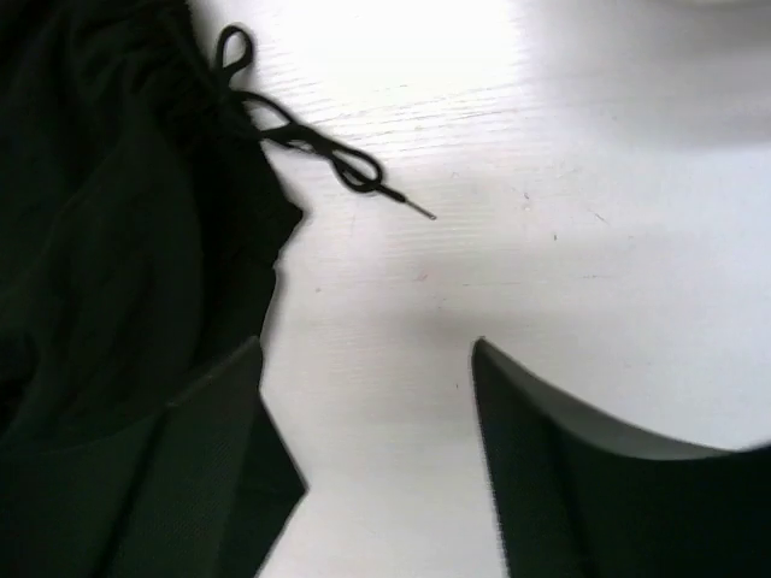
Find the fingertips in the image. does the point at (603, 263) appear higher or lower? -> In the image, the point at (603, 263) appears higher than the fingertips.
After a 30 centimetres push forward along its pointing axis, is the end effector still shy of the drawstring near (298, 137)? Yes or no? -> no
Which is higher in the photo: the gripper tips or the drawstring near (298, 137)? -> In the photo, the drawstring near (298, 137) appears higher than the gripper tips.
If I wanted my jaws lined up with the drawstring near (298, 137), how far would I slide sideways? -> The TCP must translate sideways to align with the drawstring near (298, 137), by 4.3 centimetres left.
